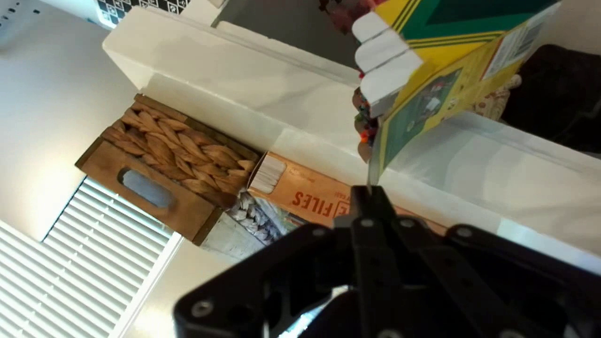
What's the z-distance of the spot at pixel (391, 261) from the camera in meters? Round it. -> 0.10 m
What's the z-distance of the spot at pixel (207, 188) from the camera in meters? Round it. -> 0.38 m
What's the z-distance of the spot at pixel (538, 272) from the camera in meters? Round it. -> 0.10 m
